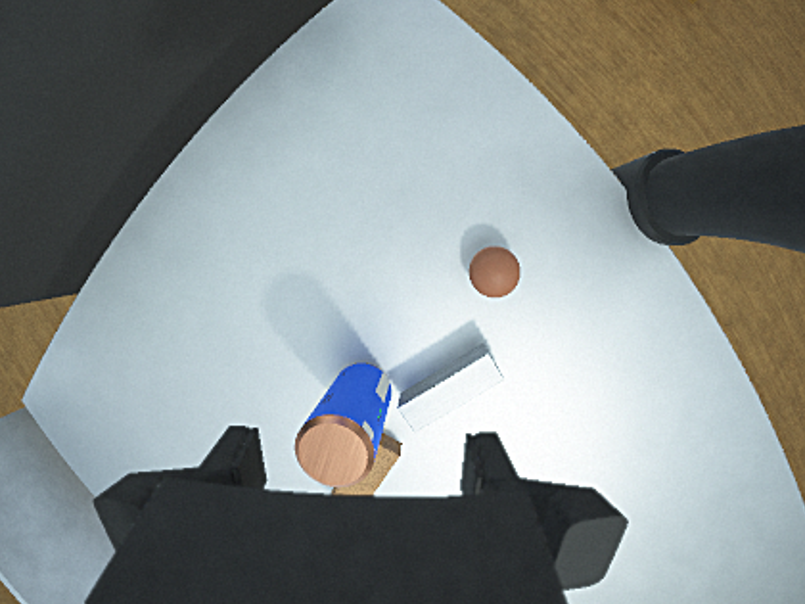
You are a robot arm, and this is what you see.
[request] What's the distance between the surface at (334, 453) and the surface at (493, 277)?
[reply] 176 mm.
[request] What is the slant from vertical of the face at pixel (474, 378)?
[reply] 89°.
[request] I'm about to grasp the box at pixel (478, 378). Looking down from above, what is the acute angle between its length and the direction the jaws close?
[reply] 34°.
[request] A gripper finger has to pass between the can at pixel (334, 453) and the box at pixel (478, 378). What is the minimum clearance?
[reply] 7 mm.
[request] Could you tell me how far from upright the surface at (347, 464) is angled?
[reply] 90°.
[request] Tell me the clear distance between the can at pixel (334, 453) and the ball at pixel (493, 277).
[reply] 110 mm.
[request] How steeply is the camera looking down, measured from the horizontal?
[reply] 82°.
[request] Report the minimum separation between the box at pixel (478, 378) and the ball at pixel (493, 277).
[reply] 43 mm.
